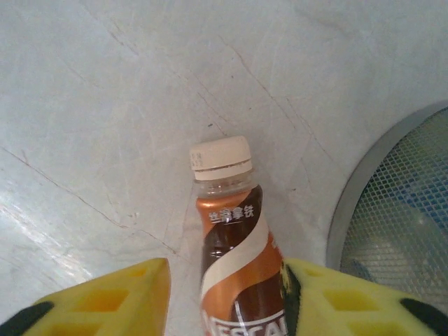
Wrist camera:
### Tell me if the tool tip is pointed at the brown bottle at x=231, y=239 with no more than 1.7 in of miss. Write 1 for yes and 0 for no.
1

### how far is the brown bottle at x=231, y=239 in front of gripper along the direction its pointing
Roughly 3.8 cm

